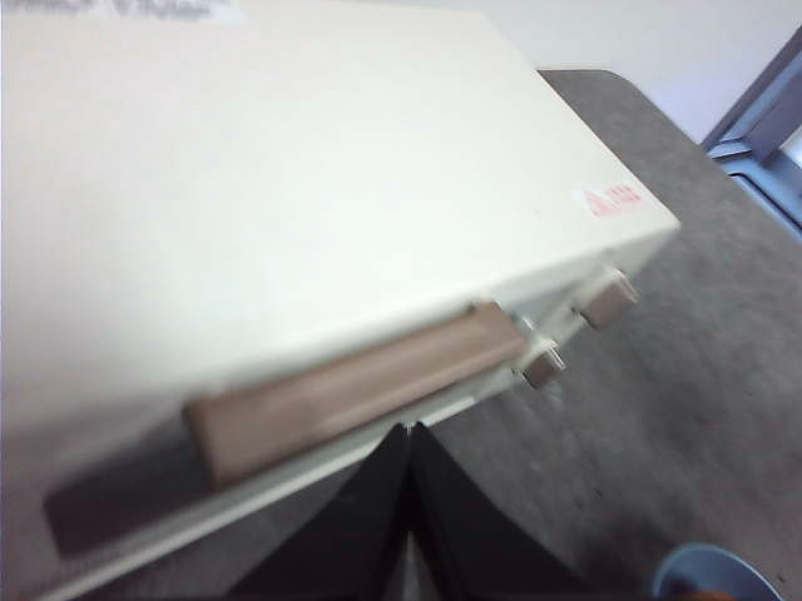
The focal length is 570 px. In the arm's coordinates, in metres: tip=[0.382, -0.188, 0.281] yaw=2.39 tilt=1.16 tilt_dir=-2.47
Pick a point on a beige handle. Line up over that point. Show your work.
Beige handle: at (357, 390)
Going straight down, the gripper lands at: (363, 524)
Error right in the image ≈ -0.003 m
Error up in the image ≈ 0.051 m
Image right, in the arm's axes = (cos(yaw), sin(yaw)) = (cos(2.39), sin(2.39)) = (-0.731, 0.683)
Image up, in the arm's axes = (-sin(yaw), cos(yaw)) = (-0.683, -0.731)
Move = error right × image right + error up × image up = -0.003 × (-0.731, 0.683) + 0.051 × (-0.683, -0.731) = (-0.033, -0.039) m
Goal = tip + move = (0.382, -0.188) + (-0.033, -0.039) = (0.349, -0.227) m
Length of the move = √((-0.033)² + (-0.039)²) = 0.051 m
Lined up before moving (within 0.02 m)? 0.051 ≥ 0.02, so no
